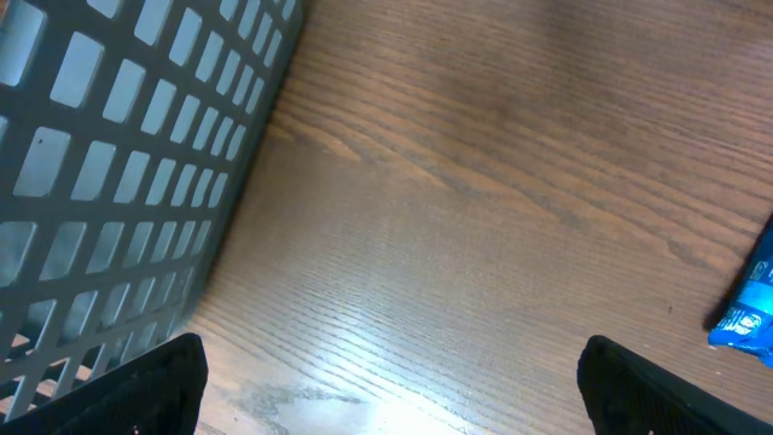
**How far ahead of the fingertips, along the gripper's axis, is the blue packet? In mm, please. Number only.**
134

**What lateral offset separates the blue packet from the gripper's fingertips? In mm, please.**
right: 242

